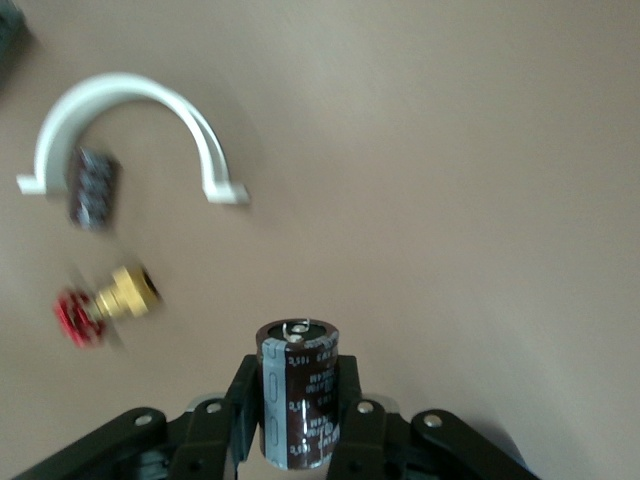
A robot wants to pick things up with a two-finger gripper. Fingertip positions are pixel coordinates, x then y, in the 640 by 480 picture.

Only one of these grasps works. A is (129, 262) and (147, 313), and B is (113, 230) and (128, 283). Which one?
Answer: A

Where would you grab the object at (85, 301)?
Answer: [[103, 276], [124, 322]]

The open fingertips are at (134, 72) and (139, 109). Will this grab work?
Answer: Yes

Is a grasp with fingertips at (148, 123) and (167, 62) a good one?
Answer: Yes

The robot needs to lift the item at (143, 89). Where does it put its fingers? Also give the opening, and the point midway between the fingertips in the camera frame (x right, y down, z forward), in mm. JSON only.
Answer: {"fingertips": [[135, 69], [136, 109]], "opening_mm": 32, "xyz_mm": [-156, -129, 321]}

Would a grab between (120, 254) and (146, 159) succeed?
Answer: No

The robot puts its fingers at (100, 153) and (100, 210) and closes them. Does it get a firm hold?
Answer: No

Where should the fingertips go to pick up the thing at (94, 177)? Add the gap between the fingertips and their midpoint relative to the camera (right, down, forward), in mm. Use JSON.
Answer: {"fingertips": [[82, 232], [117, 142]], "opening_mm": 88, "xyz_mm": [-196, -48, 337]}

